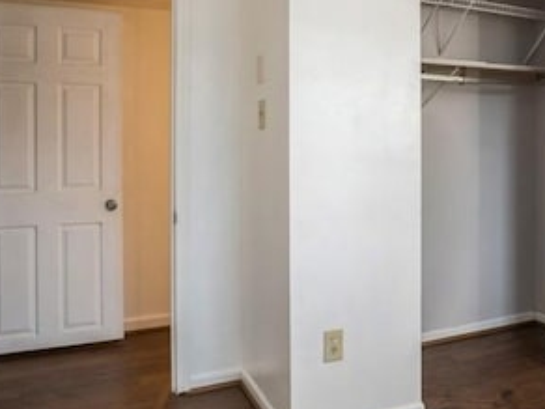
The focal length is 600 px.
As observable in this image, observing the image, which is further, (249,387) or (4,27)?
(4,27)

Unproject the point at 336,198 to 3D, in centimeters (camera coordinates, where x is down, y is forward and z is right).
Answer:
(-3, 244, 27)

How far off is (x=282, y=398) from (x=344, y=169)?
0.96m

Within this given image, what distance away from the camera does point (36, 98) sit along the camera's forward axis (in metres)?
3.79

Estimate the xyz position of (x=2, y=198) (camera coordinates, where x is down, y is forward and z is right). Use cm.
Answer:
(-6, 382, -149)

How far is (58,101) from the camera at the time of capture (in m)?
3.82

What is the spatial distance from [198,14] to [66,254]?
5.77 ft

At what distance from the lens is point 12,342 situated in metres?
3.89

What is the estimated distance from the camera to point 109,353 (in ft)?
12.6

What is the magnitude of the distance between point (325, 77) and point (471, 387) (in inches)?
66.8

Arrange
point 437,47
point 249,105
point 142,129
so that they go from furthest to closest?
point 142,129 > point 437,47 > point 249,105

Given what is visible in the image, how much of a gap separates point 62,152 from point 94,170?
20 cm

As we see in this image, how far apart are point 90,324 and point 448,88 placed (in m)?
2.59

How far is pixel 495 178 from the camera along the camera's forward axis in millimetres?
3686

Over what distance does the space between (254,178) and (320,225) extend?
540mm

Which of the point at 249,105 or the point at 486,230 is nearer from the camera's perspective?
the point at 249,105

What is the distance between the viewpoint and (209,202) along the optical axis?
3.09 m

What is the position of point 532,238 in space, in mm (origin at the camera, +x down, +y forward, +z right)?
(233, 3825, 1736)

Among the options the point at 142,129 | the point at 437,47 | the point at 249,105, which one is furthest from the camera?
the point at 142,129

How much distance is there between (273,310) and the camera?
267cm

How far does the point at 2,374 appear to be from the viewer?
3.59m

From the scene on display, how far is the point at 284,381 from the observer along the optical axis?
2.54 m

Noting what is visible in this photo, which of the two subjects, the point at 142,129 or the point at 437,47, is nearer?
the point at 437,47
